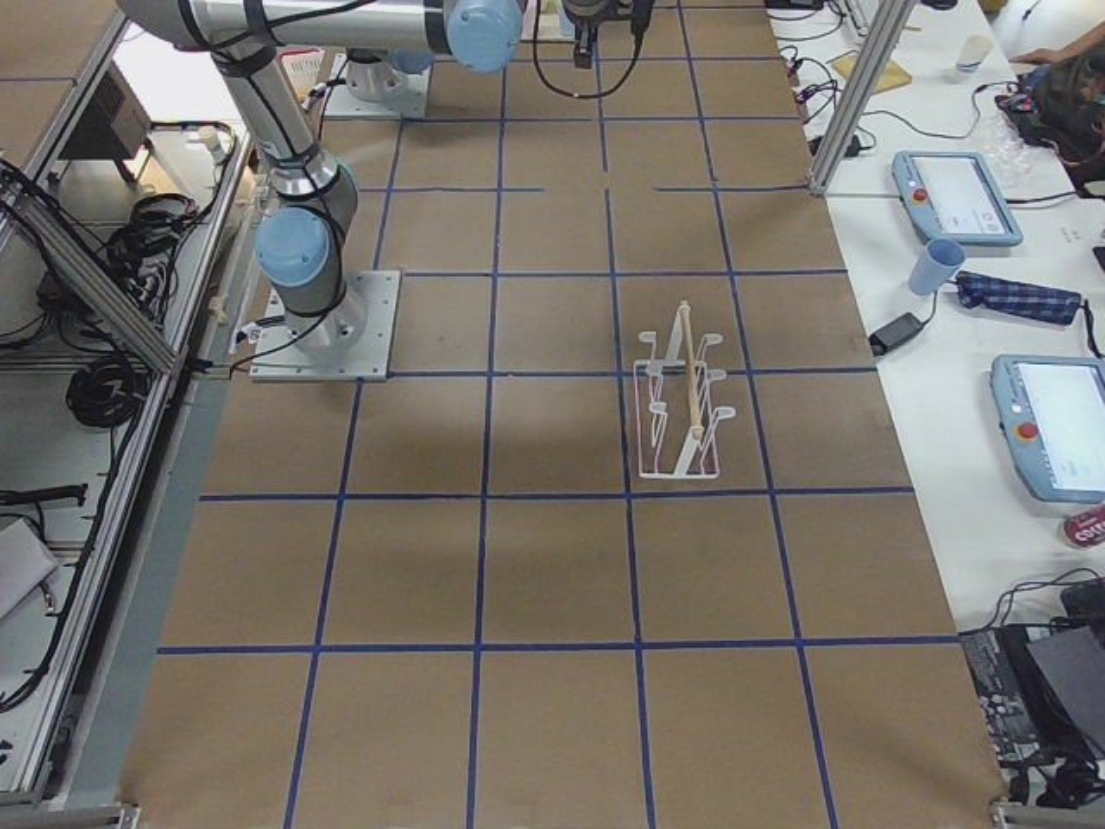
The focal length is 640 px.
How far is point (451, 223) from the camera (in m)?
1.36
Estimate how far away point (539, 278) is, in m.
1.29
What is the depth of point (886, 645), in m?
0.94
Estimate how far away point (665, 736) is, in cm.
88.6
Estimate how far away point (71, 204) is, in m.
2.34
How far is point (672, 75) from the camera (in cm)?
162.5
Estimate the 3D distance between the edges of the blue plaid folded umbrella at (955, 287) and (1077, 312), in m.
0.24
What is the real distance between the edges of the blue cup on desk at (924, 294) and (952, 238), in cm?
12.2
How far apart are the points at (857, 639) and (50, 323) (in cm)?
241.0
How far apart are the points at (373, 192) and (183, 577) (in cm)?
87.0
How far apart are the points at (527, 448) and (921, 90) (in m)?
1.51
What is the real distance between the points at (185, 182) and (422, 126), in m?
1.37
